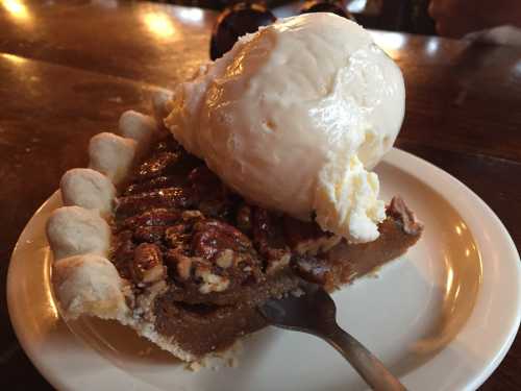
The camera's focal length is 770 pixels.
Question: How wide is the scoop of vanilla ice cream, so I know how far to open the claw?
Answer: 6.9 centimetres

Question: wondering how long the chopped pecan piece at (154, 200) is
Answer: 2.7 centimetres

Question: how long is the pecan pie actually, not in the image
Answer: 12.0 centimetres

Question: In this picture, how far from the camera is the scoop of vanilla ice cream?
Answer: 25.4 centimetres

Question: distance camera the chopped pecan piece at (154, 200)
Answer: 27.5 centimetres

